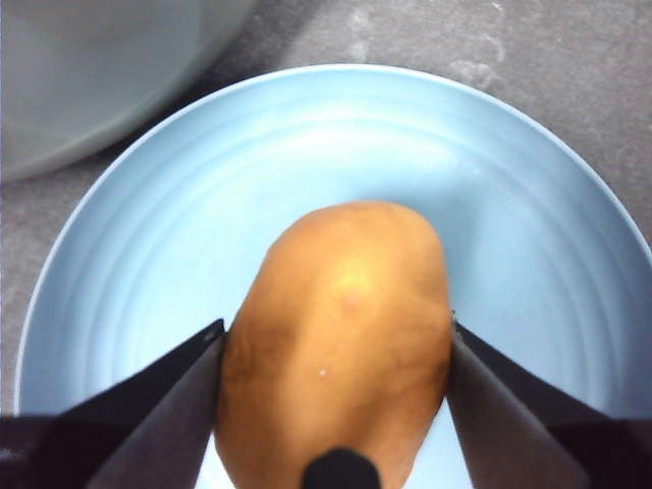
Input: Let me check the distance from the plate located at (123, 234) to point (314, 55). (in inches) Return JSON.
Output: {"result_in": 4.0}
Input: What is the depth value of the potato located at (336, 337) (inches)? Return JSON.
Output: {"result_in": 3.8}
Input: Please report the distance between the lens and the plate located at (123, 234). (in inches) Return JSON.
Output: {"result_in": 6.5}
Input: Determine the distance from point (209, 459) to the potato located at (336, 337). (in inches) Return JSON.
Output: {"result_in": 3.7}
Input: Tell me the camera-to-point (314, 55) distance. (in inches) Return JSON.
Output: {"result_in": 7.3}
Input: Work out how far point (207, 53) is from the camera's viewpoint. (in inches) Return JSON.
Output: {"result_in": 6.1}
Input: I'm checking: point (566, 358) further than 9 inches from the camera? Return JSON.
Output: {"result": false}
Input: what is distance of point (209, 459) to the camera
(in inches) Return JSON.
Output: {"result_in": 6.2}
